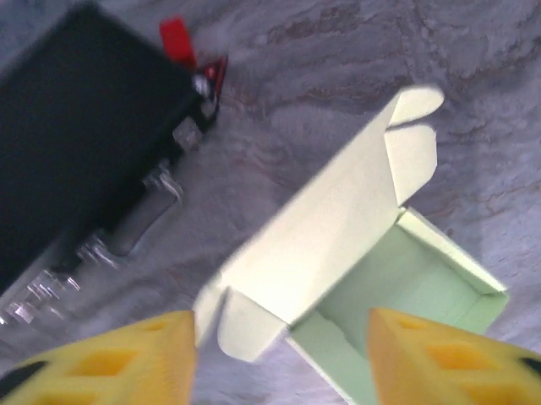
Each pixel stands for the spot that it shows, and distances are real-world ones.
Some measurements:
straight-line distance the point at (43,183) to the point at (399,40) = 41 centimeters.
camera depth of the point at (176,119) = 32 centimeters.
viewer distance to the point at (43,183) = 31 centimeters.
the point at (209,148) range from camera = 38 centimeters.
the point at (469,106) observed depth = 35 centimeters.
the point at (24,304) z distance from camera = 30 centimeters.
